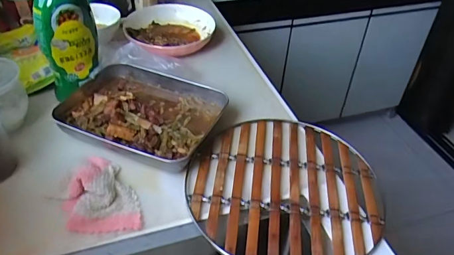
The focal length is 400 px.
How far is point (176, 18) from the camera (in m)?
0.90
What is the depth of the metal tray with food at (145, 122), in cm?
70.3
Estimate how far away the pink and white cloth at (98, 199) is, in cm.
57.4
